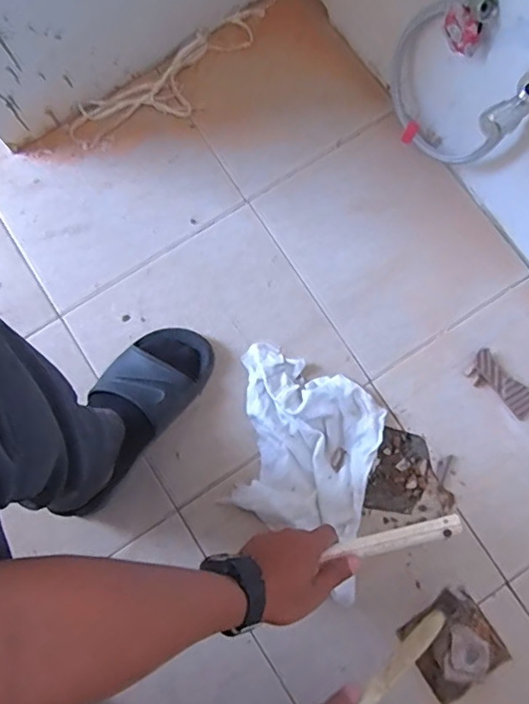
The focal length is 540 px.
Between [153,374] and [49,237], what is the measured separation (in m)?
0.257

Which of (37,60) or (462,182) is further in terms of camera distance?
(462,182)

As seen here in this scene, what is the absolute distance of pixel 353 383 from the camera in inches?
27.35

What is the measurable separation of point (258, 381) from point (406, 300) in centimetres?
23.3

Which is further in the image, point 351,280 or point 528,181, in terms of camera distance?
point 351,280

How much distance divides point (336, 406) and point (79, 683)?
1.406 feet

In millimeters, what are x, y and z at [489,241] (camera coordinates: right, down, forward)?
(319, -157, 758)

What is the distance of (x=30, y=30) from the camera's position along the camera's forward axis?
0.616 metres

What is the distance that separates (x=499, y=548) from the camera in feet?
2.263

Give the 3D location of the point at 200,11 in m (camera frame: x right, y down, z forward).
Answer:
(-0.089, -0.481, 0.751)

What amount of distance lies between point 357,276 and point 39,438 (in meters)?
0.492

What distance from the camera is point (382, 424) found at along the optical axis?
0.691 m

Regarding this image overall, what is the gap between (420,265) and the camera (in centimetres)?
74.9

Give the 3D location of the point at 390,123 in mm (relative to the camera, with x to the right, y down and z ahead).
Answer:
(182, -331, 769)

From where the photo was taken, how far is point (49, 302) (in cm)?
74.1

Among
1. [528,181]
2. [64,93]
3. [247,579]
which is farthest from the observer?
[64,93]

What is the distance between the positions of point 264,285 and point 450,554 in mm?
417

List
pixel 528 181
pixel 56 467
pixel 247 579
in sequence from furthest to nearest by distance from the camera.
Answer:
pixel 528 181 > pixel 247 579 > pixel 56 467

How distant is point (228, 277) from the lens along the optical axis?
730 millimetres

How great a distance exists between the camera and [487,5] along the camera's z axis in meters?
0.516

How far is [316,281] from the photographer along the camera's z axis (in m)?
0.734

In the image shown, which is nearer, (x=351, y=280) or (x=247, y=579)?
(x=247, y=579)

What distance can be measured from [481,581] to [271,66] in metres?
0.763
